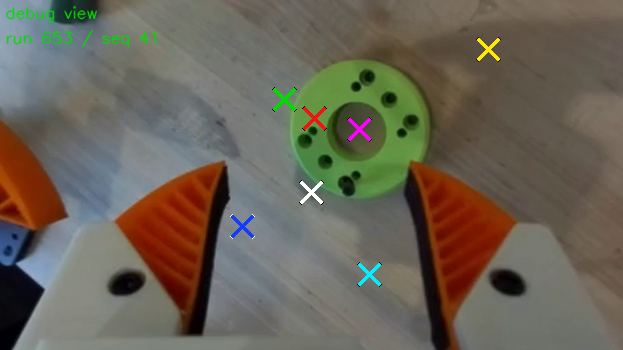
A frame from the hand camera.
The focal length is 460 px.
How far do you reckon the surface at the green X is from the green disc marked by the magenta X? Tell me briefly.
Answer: Around 5.6 cm, point to point.
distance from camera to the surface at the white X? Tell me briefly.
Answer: Roughly 32.5 cm from the viewpoint.
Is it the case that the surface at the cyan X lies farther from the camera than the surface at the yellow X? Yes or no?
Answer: yes
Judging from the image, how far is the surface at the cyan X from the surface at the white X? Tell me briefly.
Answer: Around 7.3 cm.
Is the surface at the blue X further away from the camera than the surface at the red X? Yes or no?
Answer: yes
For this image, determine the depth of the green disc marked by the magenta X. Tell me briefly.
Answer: Close to 30.2 cm.
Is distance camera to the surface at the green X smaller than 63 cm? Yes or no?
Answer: yes
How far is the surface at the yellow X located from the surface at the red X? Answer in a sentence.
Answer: It's about 11.2 cm.
